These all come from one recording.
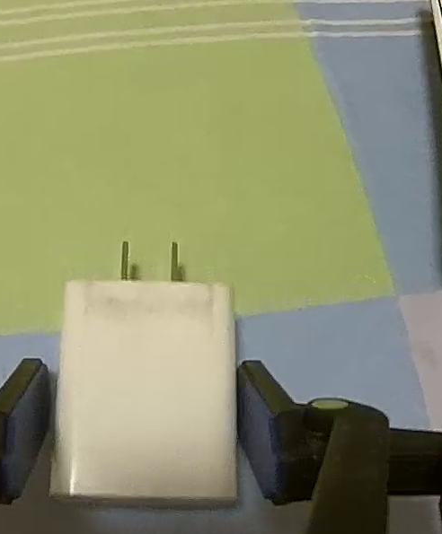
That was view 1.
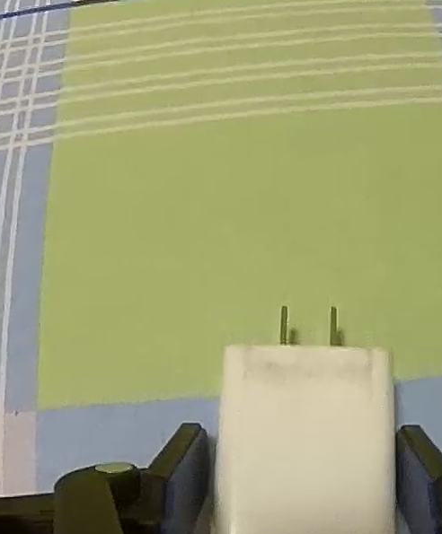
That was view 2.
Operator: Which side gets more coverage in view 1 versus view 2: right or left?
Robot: Right
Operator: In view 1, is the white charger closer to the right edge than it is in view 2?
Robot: No
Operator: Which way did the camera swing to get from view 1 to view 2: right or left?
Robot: Left
